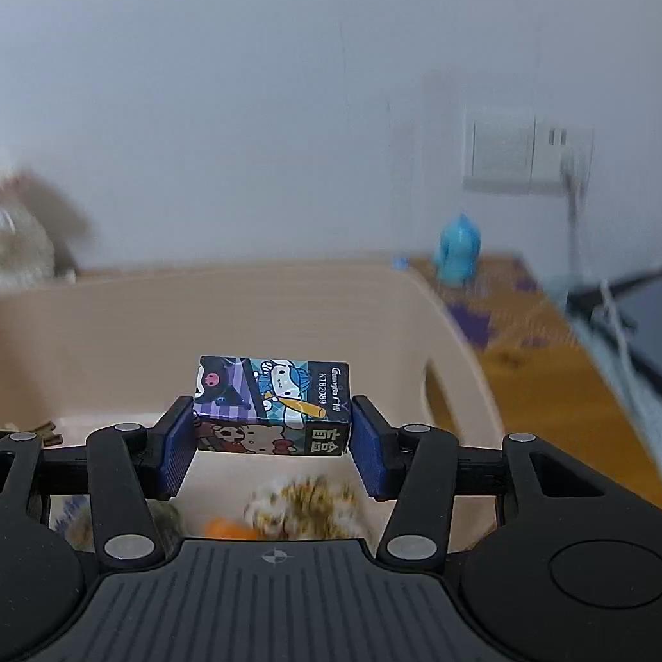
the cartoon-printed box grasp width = 2.8 cm
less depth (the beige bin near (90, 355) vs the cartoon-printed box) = the cartoon-printed box
